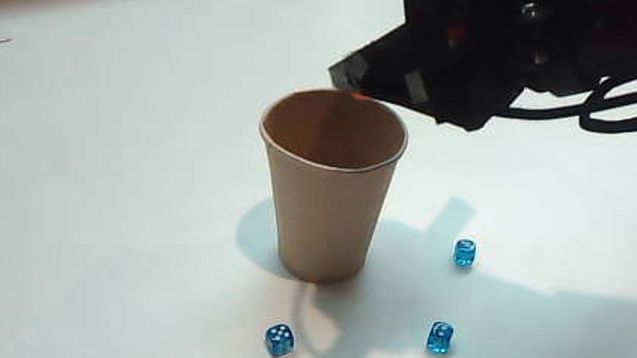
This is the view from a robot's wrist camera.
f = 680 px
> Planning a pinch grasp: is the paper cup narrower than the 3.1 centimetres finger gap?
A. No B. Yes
A
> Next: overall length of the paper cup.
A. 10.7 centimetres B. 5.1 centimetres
A
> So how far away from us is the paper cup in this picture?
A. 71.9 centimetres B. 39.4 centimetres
B
